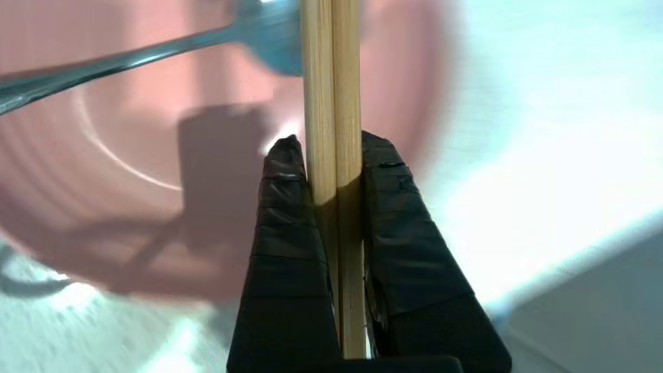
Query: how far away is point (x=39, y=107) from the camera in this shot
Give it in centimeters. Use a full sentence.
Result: The depth of point (x=39, y=107) is 16.5 centimeters.
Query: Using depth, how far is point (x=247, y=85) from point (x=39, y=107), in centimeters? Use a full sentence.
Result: The distance separating point (x=247, y=85) and point (x=39, y=107) is roughly 8.5 centimeters.
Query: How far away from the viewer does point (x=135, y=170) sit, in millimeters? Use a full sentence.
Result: Measured from the camera, point (x=135, y=170) is 182 millimeters away.
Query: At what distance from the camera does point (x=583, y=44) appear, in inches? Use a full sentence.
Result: Point (x=583, y=44) has a depth from the camera of 10.6 inches.
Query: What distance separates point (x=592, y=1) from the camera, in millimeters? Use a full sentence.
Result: The camera is separated from point (x=592, y=1) by 268 millimeters.
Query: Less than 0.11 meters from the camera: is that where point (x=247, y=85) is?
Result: no
